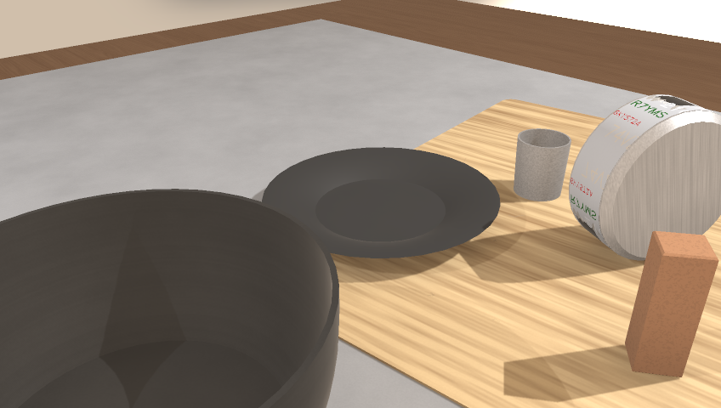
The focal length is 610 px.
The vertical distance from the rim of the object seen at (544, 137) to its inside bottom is 0.034 m.
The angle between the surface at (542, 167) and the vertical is 2°.
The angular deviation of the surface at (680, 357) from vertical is 0°.
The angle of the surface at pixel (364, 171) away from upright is 61°.
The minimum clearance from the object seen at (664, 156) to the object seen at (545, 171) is 0.045 m.
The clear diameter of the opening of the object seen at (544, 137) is 0.031 m.
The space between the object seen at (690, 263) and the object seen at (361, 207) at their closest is 0.090 m.
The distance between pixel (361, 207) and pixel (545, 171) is 0.118 m.
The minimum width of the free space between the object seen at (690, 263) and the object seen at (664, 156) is 0.053 m.
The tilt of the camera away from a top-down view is 62°.
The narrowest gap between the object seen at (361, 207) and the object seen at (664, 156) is 0.040 m.
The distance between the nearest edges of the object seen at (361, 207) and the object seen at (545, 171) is 0.021 m.
